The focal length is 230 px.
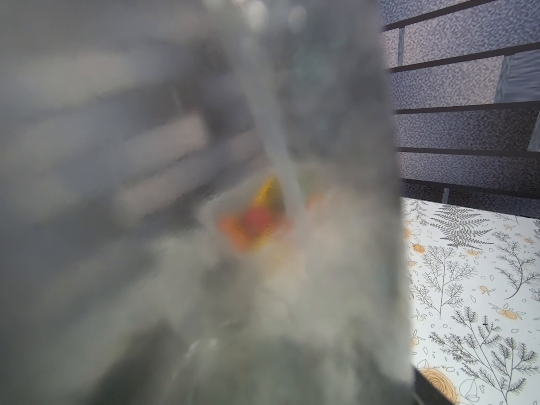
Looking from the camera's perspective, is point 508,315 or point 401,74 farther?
point 401,74

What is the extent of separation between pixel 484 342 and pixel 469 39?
0.501 m

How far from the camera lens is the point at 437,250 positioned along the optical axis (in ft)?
1.456

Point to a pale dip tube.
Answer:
[277,140]

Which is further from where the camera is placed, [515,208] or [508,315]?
[515,208]

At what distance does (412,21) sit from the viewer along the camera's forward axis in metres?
0.497

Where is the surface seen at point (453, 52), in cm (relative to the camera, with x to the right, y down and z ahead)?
(37.3, -28.6, 48.1)

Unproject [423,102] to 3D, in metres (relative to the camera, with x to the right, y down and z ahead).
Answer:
(0.357, -0.219, 0.549)

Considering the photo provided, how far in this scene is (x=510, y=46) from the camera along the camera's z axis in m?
0.432

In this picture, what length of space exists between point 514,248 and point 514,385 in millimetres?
243

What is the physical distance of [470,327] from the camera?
326mm

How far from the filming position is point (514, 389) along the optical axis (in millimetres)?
268

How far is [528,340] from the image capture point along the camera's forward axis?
0.304 m

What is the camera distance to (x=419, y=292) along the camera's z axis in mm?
381

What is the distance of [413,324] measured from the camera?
1.119ft

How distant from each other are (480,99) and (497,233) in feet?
0.841

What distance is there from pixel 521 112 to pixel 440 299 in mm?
389

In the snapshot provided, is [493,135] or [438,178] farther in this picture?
[438,178]
